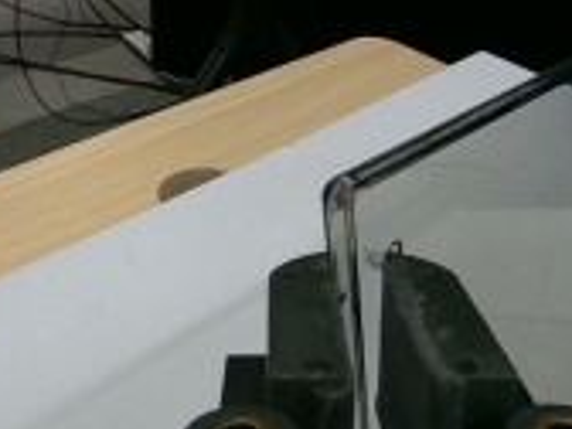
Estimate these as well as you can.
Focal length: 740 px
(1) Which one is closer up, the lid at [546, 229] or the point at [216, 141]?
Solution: The lid at [546, 229]
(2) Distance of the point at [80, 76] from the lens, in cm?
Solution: 185.4 cm
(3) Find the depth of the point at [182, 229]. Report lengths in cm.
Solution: 34.8 cm
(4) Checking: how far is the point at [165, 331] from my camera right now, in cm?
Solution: 29.4 cm
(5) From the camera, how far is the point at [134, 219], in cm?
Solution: 35.1 cm
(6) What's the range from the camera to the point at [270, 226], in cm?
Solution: 35.5 cm
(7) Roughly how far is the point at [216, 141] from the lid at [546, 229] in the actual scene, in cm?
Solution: 30.7 cm
